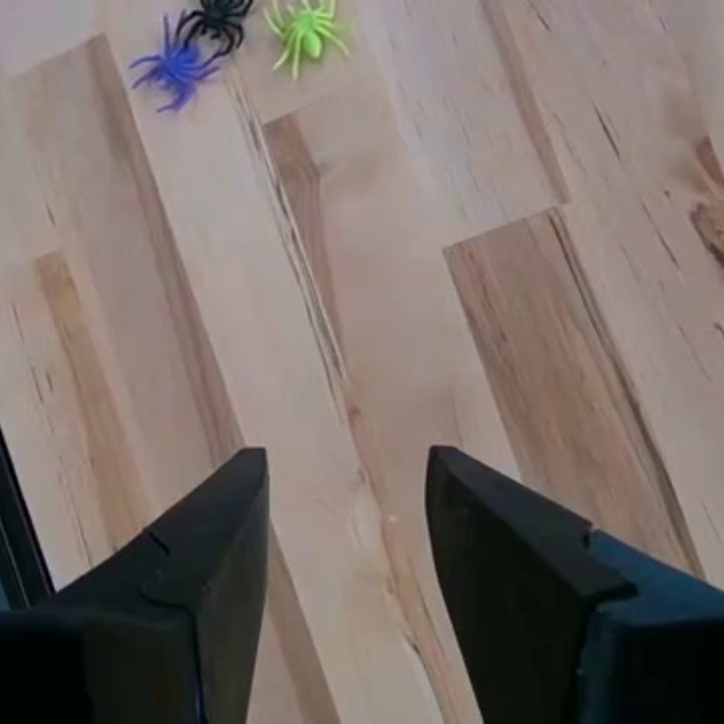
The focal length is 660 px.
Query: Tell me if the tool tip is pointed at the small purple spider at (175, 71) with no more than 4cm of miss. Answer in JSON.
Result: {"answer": false}
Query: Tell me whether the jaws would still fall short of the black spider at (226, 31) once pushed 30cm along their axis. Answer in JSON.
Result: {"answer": false}
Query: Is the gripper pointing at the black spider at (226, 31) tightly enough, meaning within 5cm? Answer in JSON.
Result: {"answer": false}
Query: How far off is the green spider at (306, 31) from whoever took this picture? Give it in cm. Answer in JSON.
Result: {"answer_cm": 22.6}
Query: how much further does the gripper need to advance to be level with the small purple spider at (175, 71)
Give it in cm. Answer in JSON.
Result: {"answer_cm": 16.5}
